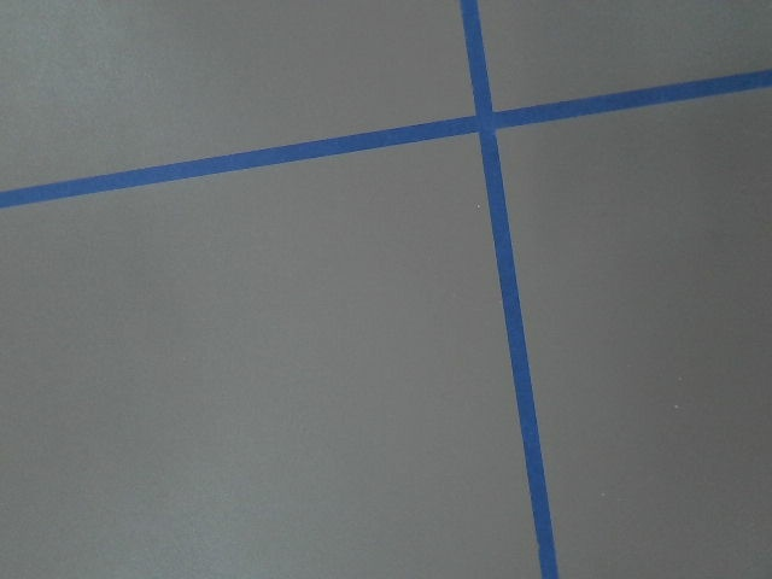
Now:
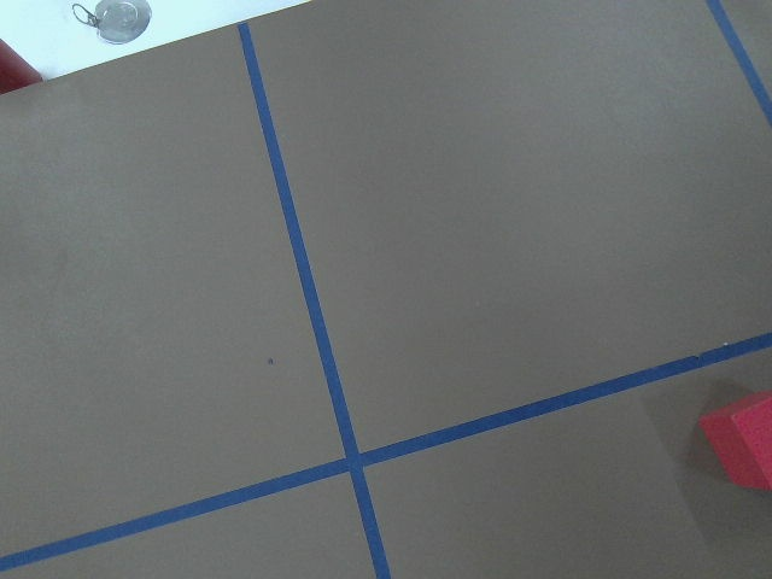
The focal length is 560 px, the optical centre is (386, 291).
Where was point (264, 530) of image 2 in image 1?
[368, 187]
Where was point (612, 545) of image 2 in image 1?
out of view
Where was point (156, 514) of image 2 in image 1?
[238, 154]
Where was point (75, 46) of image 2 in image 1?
out of view
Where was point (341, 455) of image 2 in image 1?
[471, 112]
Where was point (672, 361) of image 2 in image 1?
out of view
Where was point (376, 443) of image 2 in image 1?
[516, 103]
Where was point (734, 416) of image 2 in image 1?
out of view
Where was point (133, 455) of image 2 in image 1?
[212, 81]
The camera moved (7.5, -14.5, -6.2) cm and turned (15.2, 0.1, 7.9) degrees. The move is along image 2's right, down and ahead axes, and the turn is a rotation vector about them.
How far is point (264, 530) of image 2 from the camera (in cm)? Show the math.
Match in image 1: (368, 187)
Lens distortion: small
Corrected for the turn = (368, 187) rotated by (-15.2, -0.1, -7.9) degrees = (364, 340)
Parallax in y = 340 − 530 = -190 px
Pixels from centre = 340 − 291 = 49 px
Depth = (focal length × move down − pixels from centre × move ahead) ÷ parallax = (560 × (-14.5) − 49 × (-6.2)) ÷ (-190) = (-8120 − (-303.8)) ÷ (-190) = -7816.2 ÷ (-190) = 41.1 cm
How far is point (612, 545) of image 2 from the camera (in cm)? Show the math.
Match in image 1: out of view, so can't triangulate
Depth ≈ 39.4 cm
